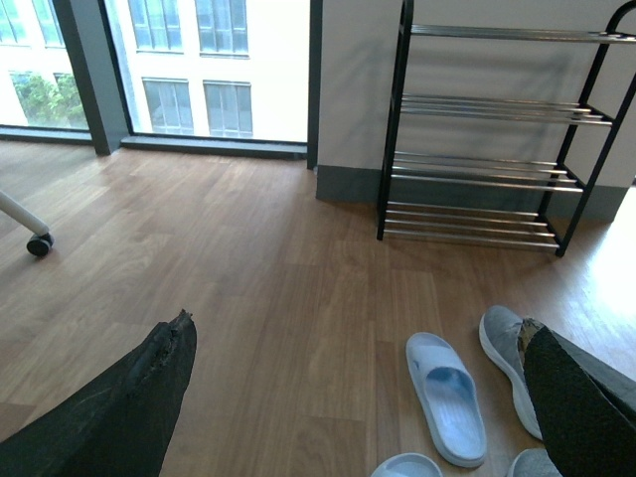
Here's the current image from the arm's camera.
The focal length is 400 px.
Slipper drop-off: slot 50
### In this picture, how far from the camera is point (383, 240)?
107.8 cm or so.

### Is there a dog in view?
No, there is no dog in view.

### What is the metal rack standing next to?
The metal rack is standing next to the wall.

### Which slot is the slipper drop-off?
The slipper drop-off is slot 50.

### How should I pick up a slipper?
Grip it gently by the strap or side edge so the soft material isn't crushed.

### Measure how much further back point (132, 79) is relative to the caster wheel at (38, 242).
Depth difference is 75.7 cm.

